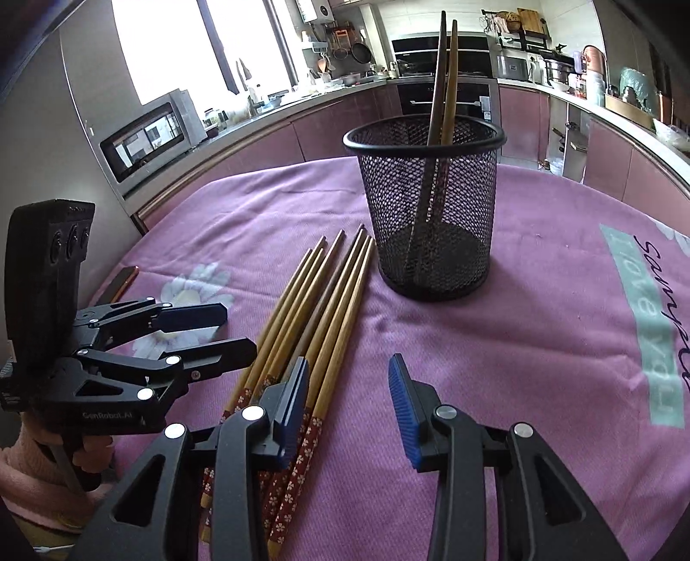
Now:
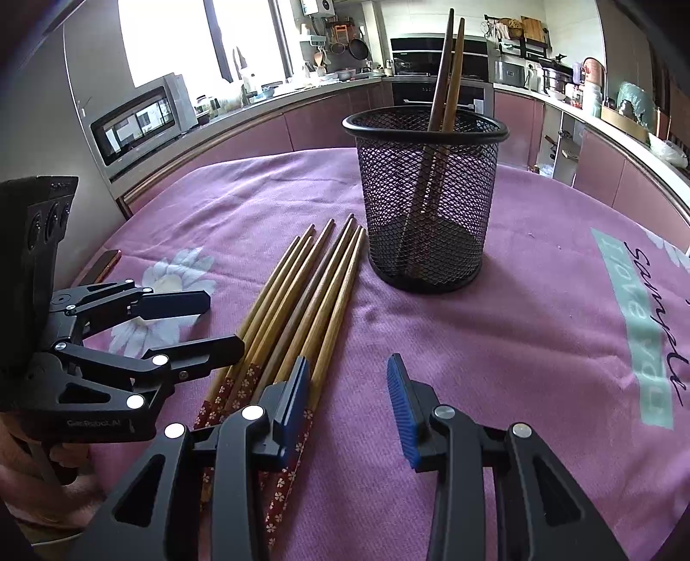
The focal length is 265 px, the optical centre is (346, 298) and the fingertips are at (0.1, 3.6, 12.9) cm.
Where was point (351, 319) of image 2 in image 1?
[361, 329]
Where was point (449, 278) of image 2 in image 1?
[456, 285]
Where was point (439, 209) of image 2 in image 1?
[444, 217]
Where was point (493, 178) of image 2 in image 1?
[493, 185]
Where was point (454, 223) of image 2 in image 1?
[459, 230]
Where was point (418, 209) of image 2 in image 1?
[423, 218]
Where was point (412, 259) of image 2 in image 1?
[419, 268]
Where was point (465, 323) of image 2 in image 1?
[473, 329]
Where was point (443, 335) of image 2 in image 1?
[450, 341]
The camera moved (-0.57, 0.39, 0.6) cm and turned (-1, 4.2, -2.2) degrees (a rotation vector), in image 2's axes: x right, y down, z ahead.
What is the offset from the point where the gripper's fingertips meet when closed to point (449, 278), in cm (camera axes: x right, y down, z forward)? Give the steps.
Match in image 1: (456, 285)
Lens distortion: too large to triangulate
Depth by eye ≈ 14.8 cm
Right of the camera ≈ 6.0 cm
Down from the camera ≈ -1.2 cm
Offset = (right, down, depth) - fingertips = (6.0, -1.2, 14.8) - (0.1, 3.6, 12.9) = (5.9, -4.8, 1.9) cm
Is that point where the fingertips would close? no
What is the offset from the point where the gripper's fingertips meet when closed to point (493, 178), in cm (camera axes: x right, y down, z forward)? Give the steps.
Match in image 1: (493, 185)
Lens distortion: noticeable, but triangulation still works here
With the camera's turn undone = (493, 185) rotated by (1, -4.2, 2.2) degrees = (474, 189)
Parallax in x = 474 - 493 = -19 px
Pixels from centre = 474 - 346 = 128 px
Depth = (focal length * move right - pixels from centre * move ahead) / parallax = (265 * (-0.57) - 128 * 0.6) / (-19) = (-151.05 - 76.8) / (-19) = -227.85 / (-19) = 12.0 cm
Right of the camera ≈ 8.1 cm
Down from the camera ≈ -6.7 cm
Offset = (right, down, depth) - fingertips = (8.1, -6.7, 12.0) - (0.1, 3.6, 12.9) = (8.0, -10.3, -0.9) cm
Is that point where the fingertips would close? no
